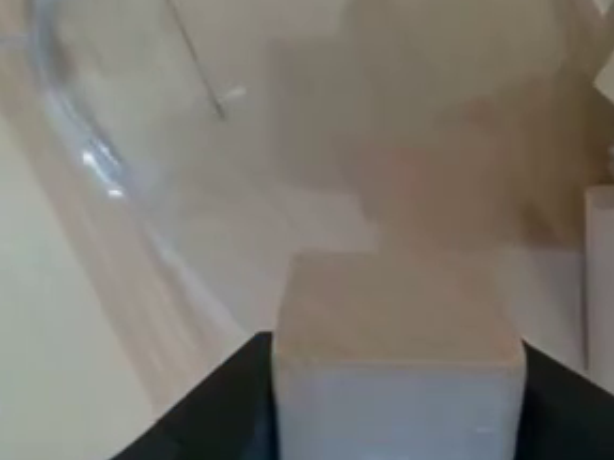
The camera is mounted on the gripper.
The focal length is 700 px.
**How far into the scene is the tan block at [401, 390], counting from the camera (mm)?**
76 mm

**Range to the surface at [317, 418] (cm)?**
7.8 cm

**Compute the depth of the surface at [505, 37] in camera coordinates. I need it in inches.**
4.9 in

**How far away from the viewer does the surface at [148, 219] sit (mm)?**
154 mm

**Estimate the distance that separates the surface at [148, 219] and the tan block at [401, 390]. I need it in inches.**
3.6 in

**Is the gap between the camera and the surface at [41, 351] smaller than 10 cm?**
No

